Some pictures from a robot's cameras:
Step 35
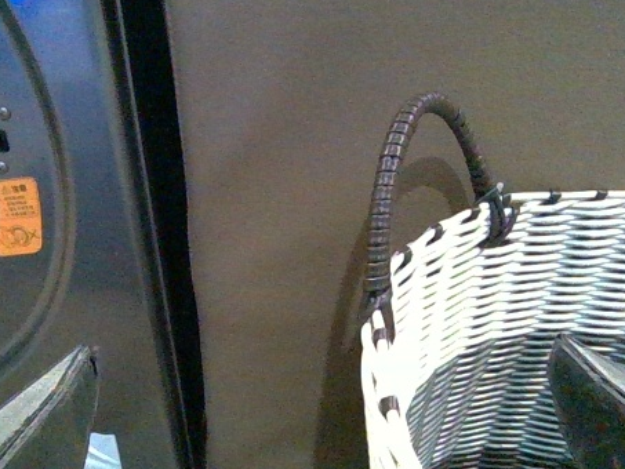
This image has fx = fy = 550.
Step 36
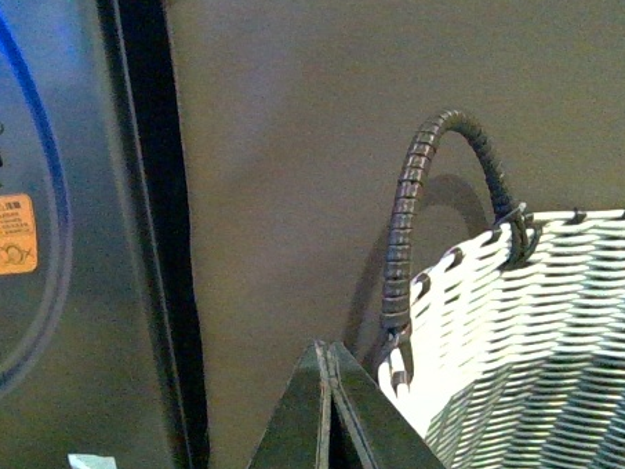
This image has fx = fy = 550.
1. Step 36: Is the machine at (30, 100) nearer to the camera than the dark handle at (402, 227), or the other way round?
the dark handle
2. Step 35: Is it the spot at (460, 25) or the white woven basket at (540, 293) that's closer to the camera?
the spot at (460, 25)
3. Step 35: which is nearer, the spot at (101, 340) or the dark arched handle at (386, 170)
the dark arched handle at (386, 170)
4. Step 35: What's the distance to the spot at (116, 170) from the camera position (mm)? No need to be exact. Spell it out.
three hundred forty-three millimetres
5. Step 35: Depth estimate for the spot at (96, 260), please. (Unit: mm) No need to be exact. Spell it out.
three hundred seventy-seven millimetres
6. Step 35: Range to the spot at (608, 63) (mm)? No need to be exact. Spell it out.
three hundred thirty-two millimetres
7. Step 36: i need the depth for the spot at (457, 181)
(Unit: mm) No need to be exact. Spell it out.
three hundred forty-seven millimetres
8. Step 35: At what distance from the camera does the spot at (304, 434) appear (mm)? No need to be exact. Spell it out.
four hundred ninety-eight millimetres
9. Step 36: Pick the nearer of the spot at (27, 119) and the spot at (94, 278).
the spot at (27, 119)
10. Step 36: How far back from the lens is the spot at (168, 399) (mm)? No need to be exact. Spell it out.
four hundred twenty-seven millimetres
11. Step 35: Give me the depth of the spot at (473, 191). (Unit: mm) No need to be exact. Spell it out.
three hundred seventy-six millimetres
